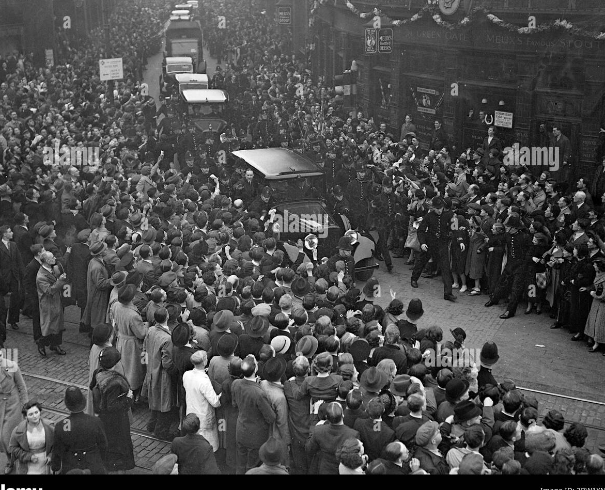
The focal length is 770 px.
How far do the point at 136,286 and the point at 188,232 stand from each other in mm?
2126

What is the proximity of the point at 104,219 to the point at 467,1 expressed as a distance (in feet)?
40.2

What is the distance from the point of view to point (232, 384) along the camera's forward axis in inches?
311

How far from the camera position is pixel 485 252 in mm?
14025

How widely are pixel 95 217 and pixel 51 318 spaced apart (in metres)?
1.76

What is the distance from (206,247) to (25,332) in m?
3.83

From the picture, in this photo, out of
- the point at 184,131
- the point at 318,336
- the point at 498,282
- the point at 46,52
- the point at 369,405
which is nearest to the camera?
the point at 369,405

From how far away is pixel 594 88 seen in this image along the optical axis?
17.7 metres

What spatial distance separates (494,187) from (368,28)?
11.4 metres

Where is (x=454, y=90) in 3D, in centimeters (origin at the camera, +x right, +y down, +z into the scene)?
(425, -431, 2139)

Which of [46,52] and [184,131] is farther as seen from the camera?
[46,52]

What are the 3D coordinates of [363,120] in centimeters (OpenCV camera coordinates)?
(188, -383, 2348)

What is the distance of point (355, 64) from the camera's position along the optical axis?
2840cm

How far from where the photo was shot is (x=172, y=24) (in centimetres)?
3906

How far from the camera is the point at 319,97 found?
2923 cm

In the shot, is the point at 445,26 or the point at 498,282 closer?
the point at 498,282

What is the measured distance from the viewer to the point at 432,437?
6567mm

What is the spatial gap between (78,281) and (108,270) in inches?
38.8

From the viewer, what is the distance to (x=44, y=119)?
2173 cm

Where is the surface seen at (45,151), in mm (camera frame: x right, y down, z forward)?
(-6155, -2249, 18304)

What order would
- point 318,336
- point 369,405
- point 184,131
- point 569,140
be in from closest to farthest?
point 369,405 < point 318,336 < point 569,140 < point 184,131

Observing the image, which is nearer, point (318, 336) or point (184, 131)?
point (318, 336)

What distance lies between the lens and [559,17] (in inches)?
702
